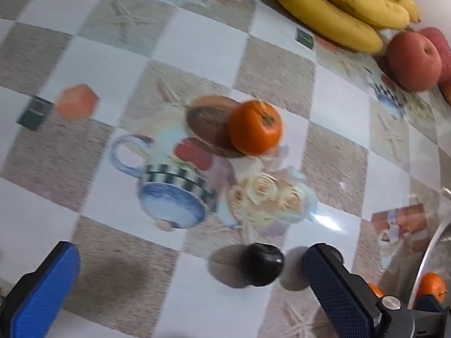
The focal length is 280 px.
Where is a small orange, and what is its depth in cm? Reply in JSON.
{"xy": [254, 125], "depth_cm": 16.3}
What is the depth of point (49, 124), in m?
0.172
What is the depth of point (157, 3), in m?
0.214
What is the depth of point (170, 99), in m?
0.191
